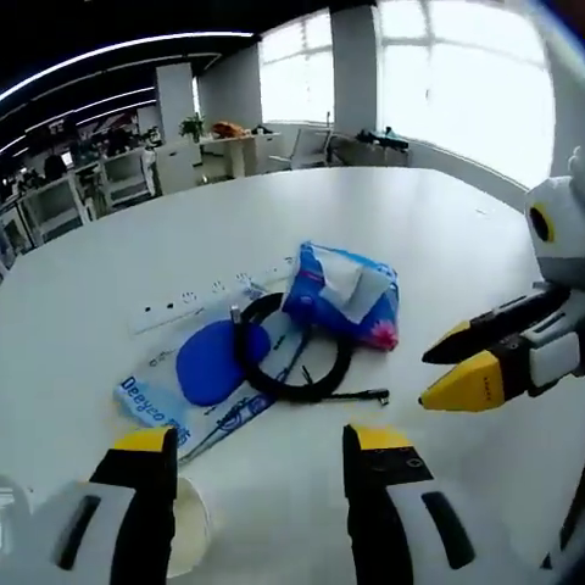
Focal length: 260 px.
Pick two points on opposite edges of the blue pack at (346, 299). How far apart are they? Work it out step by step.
Real span ≈ 9.0 cm
Edges: (336, 333), (361, 256)
Apparent span = √((361 − 336)² + (333 − 256)²) = 81 px
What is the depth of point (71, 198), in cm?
144.7
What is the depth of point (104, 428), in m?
0.209
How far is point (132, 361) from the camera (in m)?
0.275
